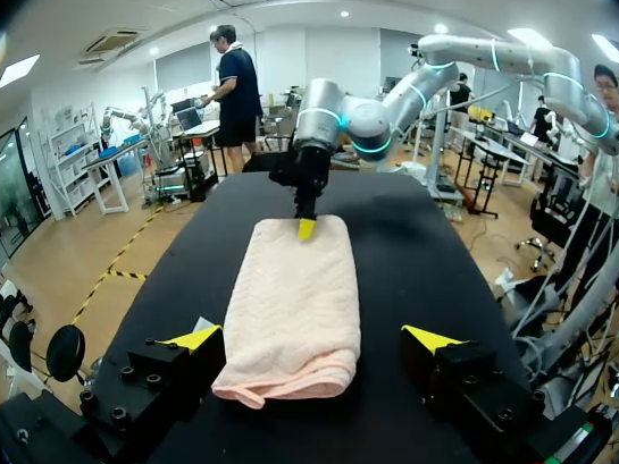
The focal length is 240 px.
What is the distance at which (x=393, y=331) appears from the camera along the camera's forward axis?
1.016ft

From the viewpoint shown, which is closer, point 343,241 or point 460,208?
point 343,241

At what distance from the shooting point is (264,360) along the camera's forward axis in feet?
0.79

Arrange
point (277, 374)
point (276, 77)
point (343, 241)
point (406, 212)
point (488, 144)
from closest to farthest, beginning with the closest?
1. point (277, 374)
2. point (343, 241)
3. point (406, 212)
4. point (488, 144)
5. point (276, 77)

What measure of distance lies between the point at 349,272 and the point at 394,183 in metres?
0.48

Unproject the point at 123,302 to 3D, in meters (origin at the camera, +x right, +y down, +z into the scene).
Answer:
(-1.218, 0.449, 1.175)

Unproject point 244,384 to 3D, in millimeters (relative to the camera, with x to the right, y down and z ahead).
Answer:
(-73, 170, 223)

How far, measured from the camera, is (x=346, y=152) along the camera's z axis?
2.42 m

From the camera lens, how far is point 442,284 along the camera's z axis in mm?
379

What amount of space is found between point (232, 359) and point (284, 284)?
14.4 cm

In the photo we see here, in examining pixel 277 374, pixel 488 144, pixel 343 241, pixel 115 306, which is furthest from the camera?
pixel 488 144

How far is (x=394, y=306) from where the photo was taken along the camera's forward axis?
0.35 metres

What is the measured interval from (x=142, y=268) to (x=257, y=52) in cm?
426.2

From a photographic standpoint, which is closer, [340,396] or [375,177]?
[340,396]

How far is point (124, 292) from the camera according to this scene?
1.25 metres

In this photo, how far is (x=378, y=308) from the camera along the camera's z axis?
348 mm

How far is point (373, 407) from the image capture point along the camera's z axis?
22.0 centimetres

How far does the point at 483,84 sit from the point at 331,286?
571.0 centimetres

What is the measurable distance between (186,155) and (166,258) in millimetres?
2404

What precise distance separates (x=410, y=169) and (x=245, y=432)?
2863 millimetres

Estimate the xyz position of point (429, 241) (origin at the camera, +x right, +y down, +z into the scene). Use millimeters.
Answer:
(265, 19, 484)

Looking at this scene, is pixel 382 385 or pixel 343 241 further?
pixel 343 241

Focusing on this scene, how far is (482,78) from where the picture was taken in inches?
129.82
